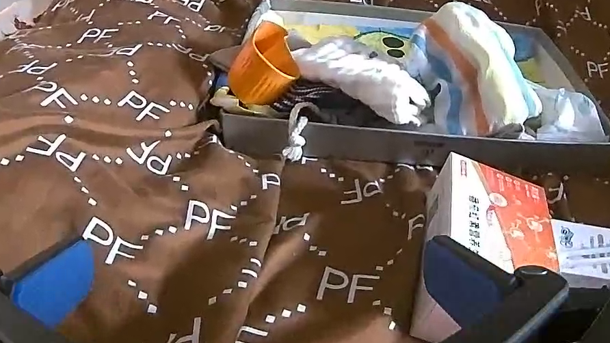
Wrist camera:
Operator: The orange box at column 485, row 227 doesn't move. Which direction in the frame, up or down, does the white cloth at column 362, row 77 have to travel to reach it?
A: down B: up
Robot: A
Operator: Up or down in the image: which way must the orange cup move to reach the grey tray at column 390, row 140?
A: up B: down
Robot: B
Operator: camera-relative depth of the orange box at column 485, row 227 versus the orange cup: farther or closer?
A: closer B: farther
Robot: A
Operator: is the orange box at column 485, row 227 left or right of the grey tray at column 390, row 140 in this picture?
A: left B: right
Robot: B
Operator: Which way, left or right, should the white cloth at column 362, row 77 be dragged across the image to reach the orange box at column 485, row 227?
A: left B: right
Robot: B
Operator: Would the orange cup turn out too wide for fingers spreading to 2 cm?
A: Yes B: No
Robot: A
